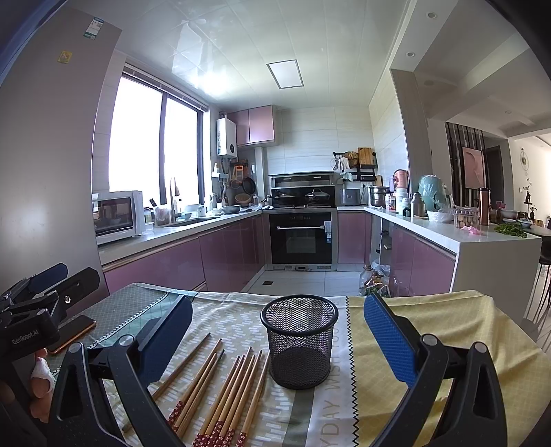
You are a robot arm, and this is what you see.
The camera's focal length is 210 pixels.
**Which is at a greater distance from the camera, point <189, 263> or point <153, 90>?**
point <153, 90>

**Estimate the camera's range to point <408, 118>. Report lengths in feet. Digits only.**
4.6

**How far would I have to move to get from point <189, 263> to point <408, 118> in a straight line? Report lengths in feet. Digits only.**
7.0

